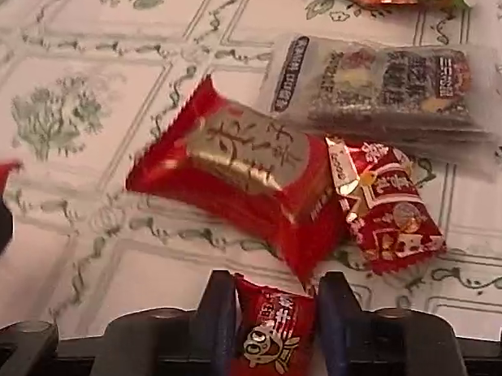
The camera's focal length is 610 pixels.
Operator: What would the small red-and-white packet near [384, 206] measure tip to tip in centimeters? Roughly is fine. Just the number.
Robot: 4
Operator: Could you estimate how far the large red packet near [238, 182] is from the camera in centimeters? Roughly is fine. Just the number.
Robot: 17
